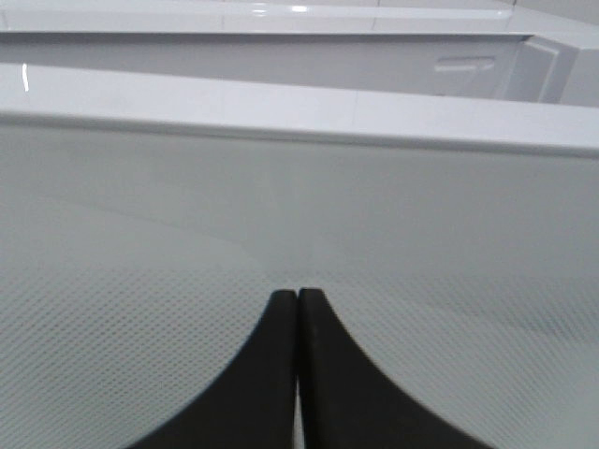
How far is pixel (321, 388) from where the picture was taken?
7.4 cm
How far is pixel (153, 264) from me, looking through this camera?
12.7 cm
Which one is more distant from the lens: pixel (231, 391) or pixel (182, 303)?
pixel (182, 303)
